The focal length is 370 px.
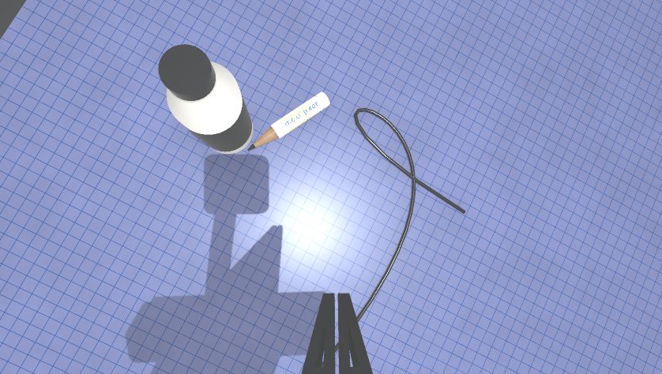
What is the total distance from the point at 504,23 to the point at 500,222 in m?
0.224

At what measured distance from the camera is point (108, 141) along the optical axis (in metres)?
0.356

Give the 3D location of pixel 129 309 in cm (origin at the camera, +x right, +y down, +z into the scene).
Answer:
(-19.1, 11.6, 34.9)

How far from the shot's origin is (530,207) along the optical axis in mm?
405

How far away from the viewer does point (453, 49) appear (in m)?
0.406

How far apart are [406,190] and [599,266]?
0.236 metres

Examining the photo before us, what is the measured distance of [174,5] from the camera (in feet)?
1.223

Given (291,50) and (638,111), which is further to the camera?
(638,111)

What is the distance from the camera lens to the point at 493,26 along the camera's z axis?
1.358 ft

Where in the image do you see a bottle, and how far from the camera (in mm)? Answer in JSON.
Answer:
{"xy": [205, 99], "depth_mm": 234}

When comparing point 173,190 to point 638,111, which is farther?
point 638,111

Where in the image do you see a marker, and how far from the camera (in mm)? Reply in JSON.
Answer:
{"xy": [293, 119], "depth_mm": 364}

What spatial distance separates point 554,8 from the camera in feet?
1.394

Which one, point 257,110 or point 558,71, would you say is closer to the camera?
point 257,110

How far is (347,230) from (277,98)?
0.505ft

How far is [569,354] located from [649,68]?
0.344 meters

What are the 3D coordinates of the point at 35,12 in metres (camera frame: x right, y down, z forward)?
(-0.286, -0.170, 0.356)

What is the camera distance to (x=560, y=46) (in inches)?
16.63

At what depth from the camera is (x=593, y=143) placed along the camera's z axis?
1.376 ft
